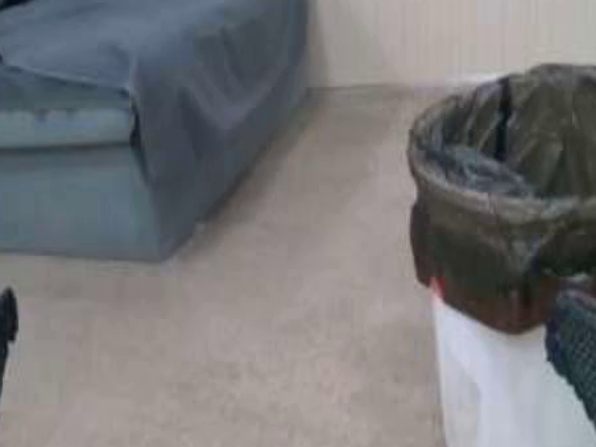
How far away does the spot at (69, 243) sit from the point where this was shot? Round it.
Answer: 118 centimeters
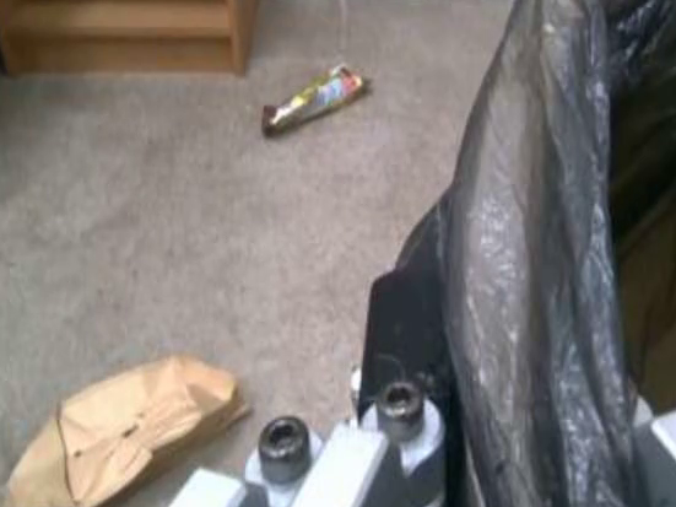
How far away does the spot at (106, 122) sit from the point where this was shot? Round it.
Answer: 96 centimeters
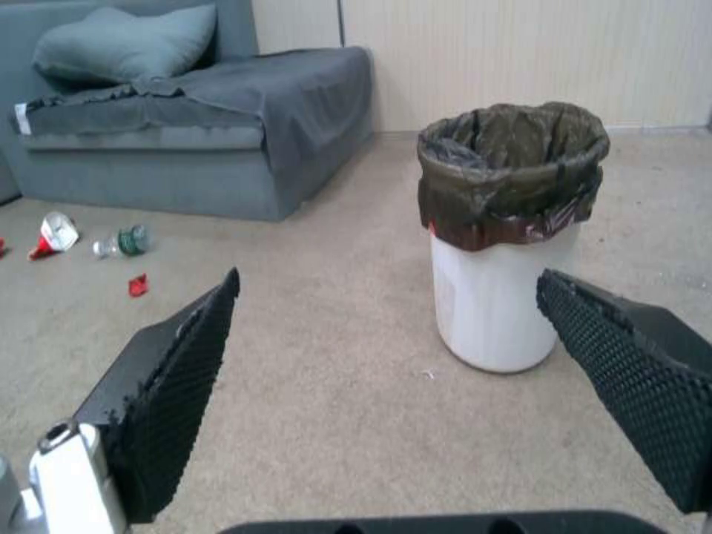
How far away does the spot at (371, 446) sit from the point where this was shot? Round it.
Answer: 47 centimeters
